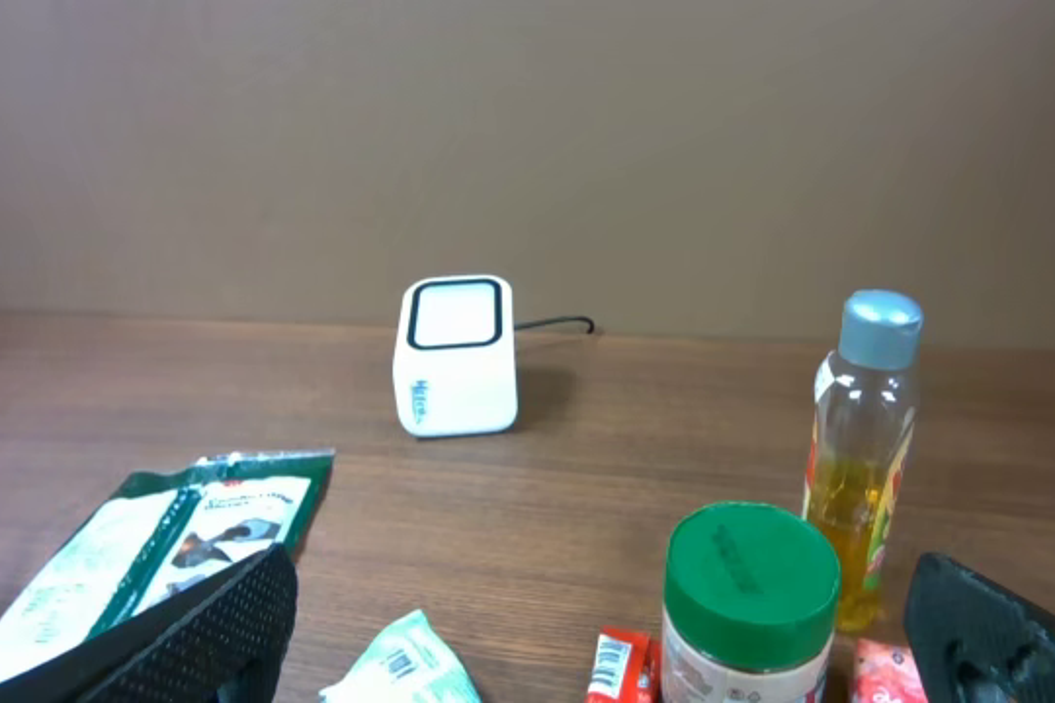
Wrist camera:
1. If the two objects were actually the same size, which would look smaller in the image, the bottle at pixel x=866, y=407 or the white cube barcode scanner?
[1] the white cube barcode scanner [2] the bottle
1
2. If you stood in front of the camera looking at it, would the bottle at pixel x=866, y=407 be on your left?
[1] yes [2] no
1
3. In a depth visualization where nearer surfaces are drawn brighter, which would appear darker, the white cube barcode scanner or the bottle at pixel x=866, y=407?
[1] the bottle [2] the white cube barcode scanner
2
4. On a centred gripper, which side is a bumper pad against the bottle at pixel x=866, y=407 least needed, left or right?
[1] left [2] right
1
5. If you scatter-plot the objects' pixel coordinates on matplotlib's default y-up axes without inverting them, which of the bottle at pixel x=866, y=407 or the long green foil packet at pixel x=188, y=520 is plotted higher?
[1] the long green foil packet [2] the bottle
1
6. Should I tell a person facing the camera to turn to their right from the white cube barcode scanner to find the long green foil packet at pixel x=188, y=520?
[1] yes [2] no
1
